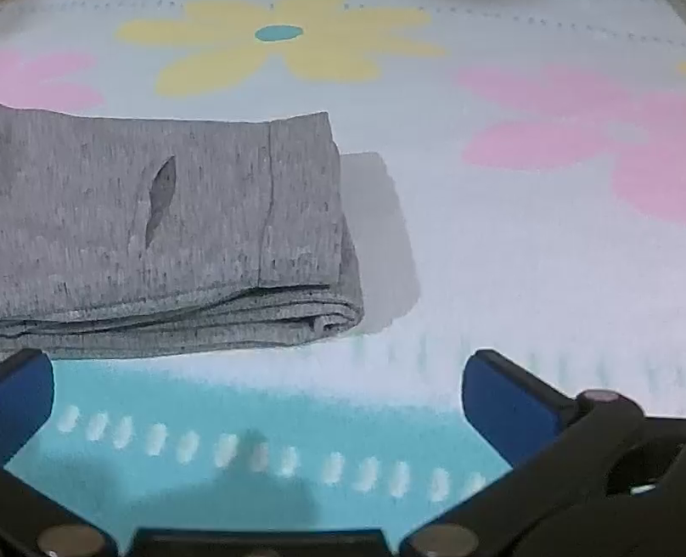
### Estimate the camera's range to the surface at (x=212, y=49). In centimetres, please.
About 60.9 cm.

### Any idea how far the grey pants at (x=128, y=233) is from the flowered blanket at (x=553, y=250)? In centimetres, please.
About 26.5 cm.

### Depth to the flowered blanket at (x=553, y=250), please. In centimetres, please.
About 39.4 cm.

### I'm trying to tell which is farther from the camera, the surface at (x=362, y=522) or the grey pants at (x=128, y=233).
The grey pants at (x=128, y=233).

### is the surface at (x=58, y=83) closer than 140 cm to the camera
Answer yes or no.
Yes.

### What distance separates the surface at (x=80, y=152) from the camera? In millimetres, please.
About 422 mm.

